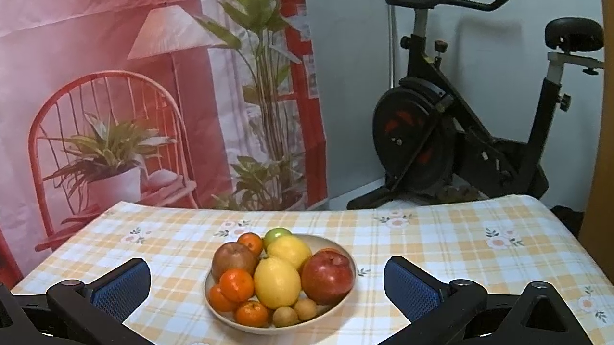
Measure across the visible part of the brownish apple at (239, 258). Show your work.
Real span: about 6.1 cm
Opposite edges: (211, 265), (257, 255)
Span in pixels = sqrt((257 - 211)^2 + (265 - 255)^2) = 47 px
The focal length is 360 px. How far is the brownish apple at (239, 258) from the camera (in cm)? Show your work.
Depth = focal length * real span / span in pixels = 360 * 6.1 / 47 = 46.7 cm
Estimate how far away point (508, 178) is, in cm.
104.2
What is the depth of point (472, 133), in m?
0.988
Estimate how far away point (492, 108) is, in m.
1.293
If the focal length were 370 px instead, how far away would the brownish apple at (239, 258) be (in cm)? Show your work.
Depth = focal length * real span / span in pixels = 370 * 6.1 / 47 = 48.0 cm
